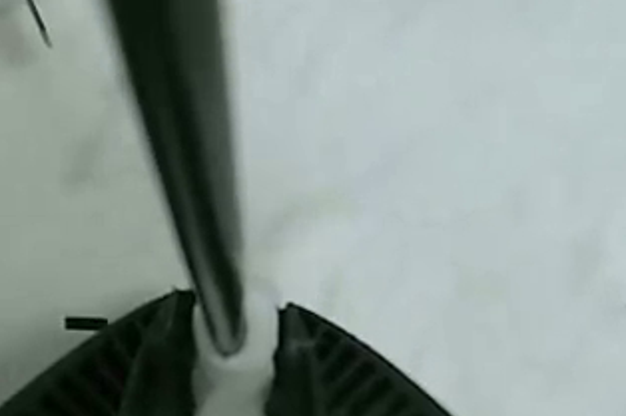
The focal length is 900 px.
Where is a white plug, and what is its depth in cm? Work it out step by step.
Location: (226, 405)
Edge pixels: (197, 363), (274, 368)
Apparent span = sqrt((274 - 197)^2 + (368 - 363)^2) = 77 px
Real span ≈ 1.1 cm
Distance from the camera = focal length * real span / apparent span = 900 * 1.1 / 77 = 12.9 cm
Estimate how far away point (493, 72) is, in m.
0.178
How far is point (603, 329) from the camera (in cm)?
16.5
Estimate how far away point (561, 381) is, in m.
0.162
